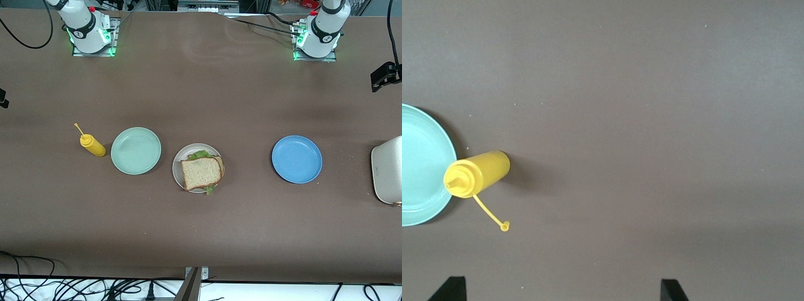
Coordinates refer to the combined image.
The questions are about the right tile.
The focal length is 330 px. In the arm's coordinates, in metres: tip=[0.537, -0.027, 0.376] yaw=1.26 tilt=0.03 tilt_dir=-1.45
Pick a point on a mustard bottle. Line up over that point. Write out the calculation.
Mustard bottle: pixel (478, 173)
Spot straight below the gripper: (585, 173)
Gap right in the picture ≈ -0.125 m
Gap up in the picture ≈ 0.020 m
Picture right, in the arm's axes = (cos(yaw), sin(yaw)) = (cos(1.26), sin(1.26)) = (0.306, 0.952)
Picture up, in the arm's axes = (-sin(yaw), cos(yaw)) = (-0.952, 0.306)
Move = gap right × picture right + gap up × picture up = -0.125 × (0.306, 0.952) + 0.020 × (-0.952, 0.306) = (-0.057, -0.113) m
Target = tip + move = (0.537, -0.027) + (-0.057, -0.113) = (0.480, -0.140) m
Distance to move = √((-0.057)² + (-0.113)²) = 0.127 m
Lined up before the move (within 0.02 m)? 0.127 ≥ 0.02, so no
